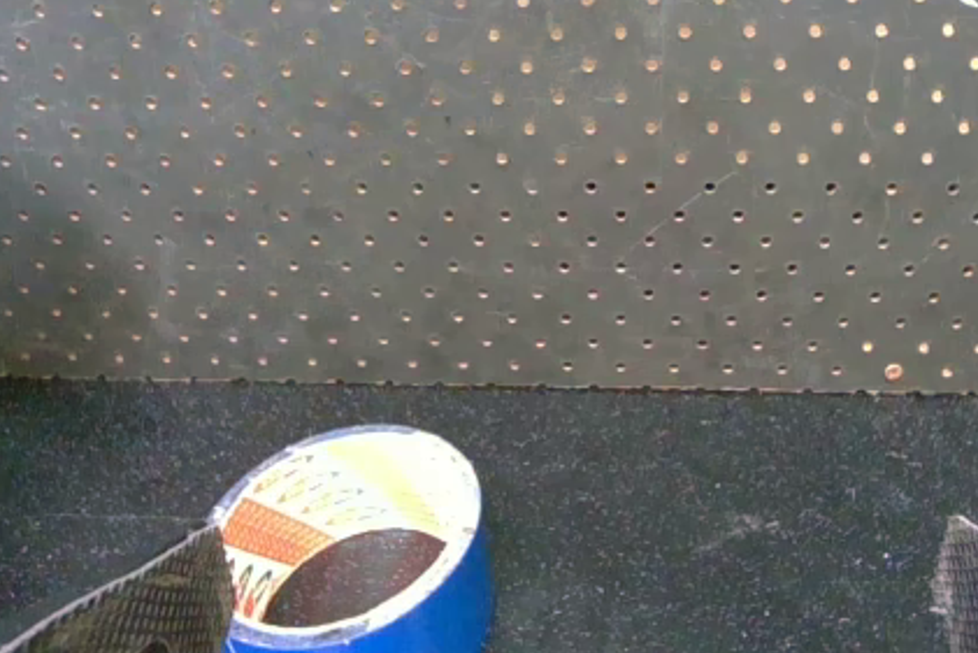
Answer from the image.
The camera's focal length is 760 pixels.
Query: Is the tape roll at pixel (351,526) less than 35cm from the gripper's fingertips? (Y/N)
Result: Y
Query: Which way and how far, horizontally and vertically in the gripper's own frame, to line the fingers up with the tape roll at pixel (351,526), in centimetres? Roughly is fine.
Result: left: 9cm, then down: 14cm
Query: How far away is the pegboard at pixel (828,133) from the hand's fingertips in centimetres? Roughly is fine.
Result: 25cm
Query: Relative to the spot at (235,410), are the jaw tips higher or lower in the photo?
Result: lower
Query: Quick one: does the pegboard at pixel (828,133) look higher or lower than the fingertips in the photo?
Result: higher
